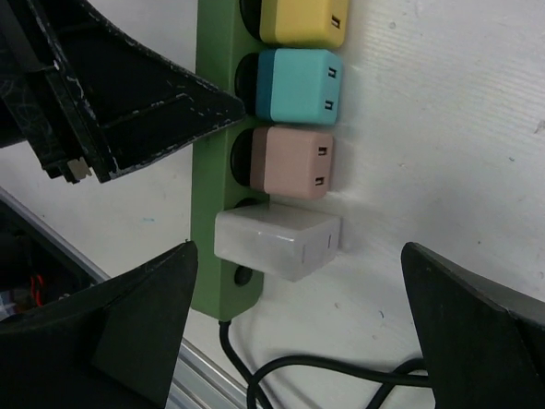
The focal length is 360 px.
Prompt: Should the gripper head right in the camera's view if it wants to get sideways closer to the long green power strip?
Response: No.

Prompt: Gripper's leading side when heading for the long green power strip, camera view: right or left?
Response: Left.

